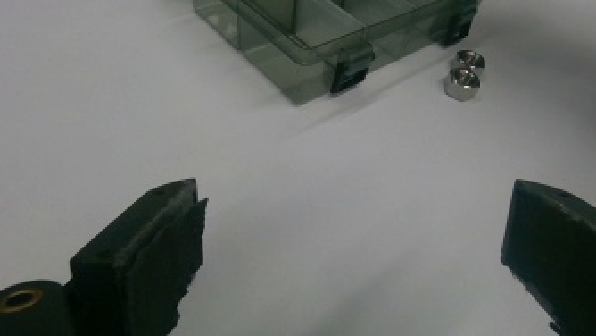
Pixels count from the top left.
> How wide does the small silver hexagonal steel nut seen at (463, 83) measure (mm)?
22
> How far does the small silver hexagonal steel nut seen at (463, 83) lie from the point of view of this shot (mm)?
267
